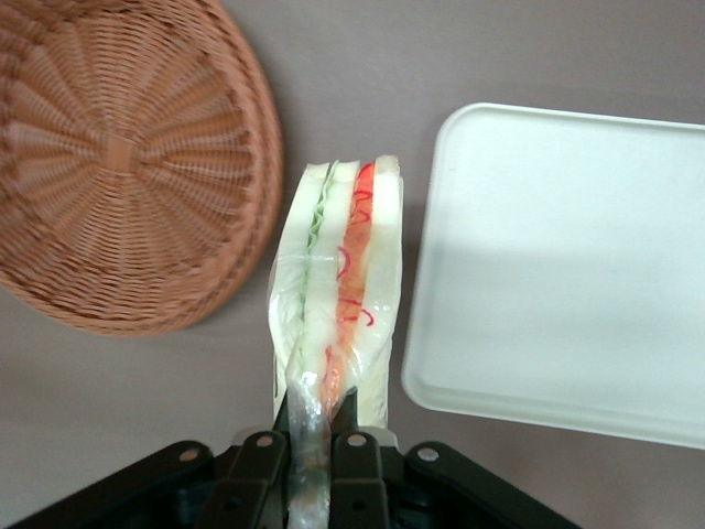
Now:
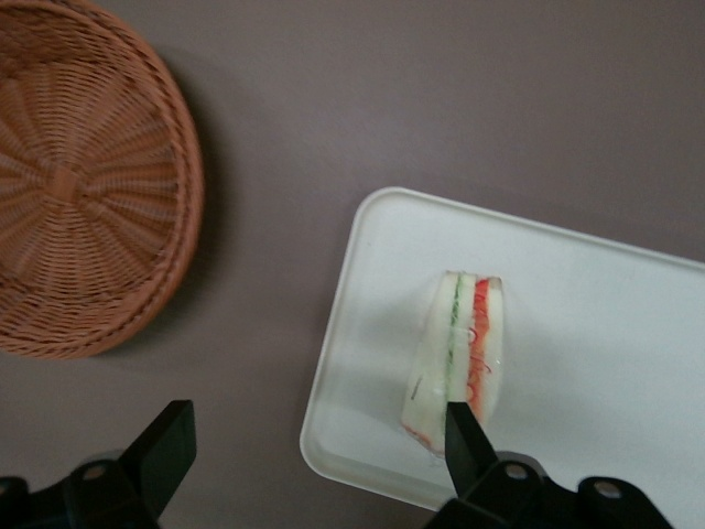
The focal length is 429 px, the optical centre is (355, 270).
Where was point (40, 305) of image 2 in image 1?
[118, 284]
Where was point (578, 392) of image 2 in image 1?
[685, 292]
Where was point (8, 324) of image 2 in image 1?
[93, 307]
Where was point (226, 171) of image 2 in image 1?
[288, 113]
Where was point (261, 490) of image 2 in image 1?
hidden
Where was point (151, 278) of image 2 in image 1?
[228, 239]
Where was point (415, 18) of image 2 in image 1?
out of view
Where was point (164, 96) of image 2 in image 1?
[222, 34]
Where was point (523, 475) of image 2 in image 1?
on the gripper
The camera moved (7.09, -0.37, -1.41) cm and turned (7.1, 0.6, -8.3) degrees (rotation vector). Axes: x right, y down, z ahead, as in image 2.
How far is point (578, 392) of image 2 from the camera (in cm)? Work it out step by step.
In image 1: (685, 292)
Lens distortion: small
Corrected for the turn = (685, 292) rotated by (-7.1, -0.6, 8.3) degrees = (674, 393)
Shift in x = 674 - 578 = 96 px
Pixels from centre = 674 - 355 = 319 px
Depth = (focal length * move right - pixels from centre * move ahead) / shift = (429 * 7.09 - 319 * (-1.41)) / 96 = (3041.61 - (-449.79)) / 96 = 3491.4 / 96 = 36.4 cm
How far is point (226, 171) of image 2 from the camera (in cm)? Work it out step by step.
In image 1: (288, 113)
Lens distortion: small
Corrected for the turn = (288, 113) rotated by (-7.1, -0.6, 8.3) degrees = (305, 163)
Shift in x = 305 - 226 = 79 px
Pixels from centre = 305 - 355 = -50 px
Depth = (focal length * move right - pixels from centre * move ahead) / shift = (429 * 7.09 - (-50) * (-1.41)) / 79 = (3041.61 - 70.5) / 79 = 2971.11 / 79 = 37.6 cm
